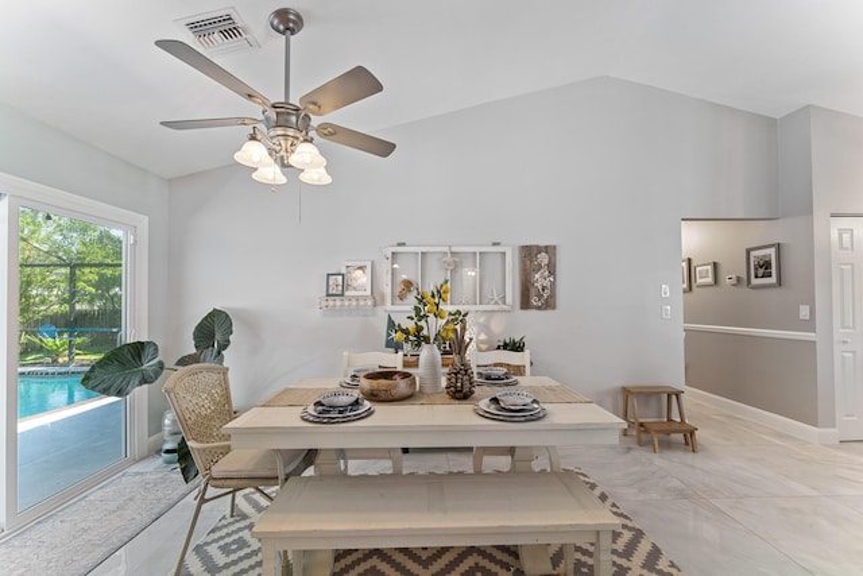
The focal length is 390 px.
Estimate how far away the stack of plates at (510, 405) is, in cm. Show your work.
Opposite edges: (474, 408), (545, 408)
Real size: about 31.3 cm
Size in pixels = 545 - 474 = 71 px
Depth = focal length * real size / size in pixels = 390 * 31.3 / 71 = 171.9 cm
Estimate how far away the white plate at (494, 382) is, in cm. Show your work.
Opposite edges: (475, 381), (518, 381)
Real size: about 25.1 cm
Size in pixels = 518 - 475 = 43 px
Depth = focal length * real size / size in pixels = 390 * 25.1 / 43 = 227.7 cm
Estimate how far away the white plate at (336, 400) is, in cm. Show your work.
Opposite edges: (317, 399), (360, 399)
Real size: about 19.5 cm
Size in pixels = 360 - 317 = 43 px
Depth = focal length * real size / size in pixels = 390 * 19.5 / 43 = 176.9 cm
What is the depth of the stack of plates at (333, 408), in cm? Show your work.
Opposite edges: (300, 414), (373, 409)
Real size: about 32.2 cm
Size in pixels = sqrt((373 - 300)^2 + (414 - 409)^2) = 73 px
Depth = focal length * real size / size in pixels = 390 * 32.2 / 73 = 172.0 cm
